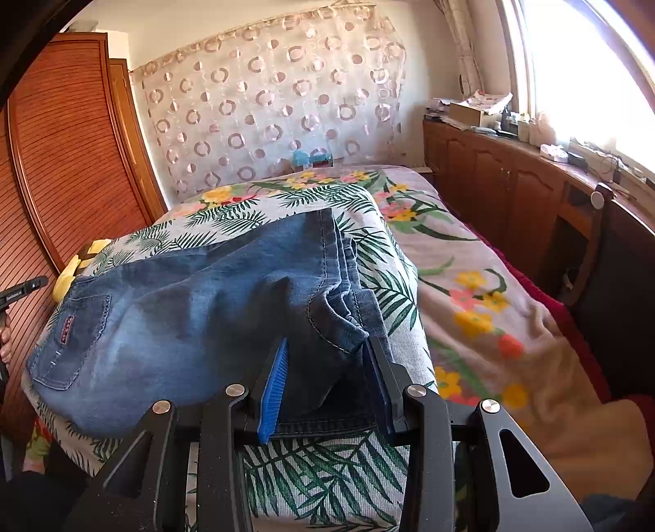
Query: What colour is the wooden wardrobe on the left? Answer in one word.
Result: Brown
Query: Which one's further back, the spot at (160, 262) or the palm-leaf blanket at pixel (328, 471)?
Result: spot at (160, 262)
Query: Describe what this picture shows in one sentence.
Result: A black gripper reaches toward a folded blue denim garment lying on a leaf-patterned cloth on a bed, in a bedroom with wooden furniture and a bright window.
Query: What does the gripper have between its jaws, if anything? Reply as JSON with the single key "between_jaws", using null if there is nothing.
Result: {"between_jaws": "blue denim garment"}
Query: Is the distance from the camera to the spot at (238, 130) smaller than the distance from the camera to the spot at (310, 76)?
Result: no
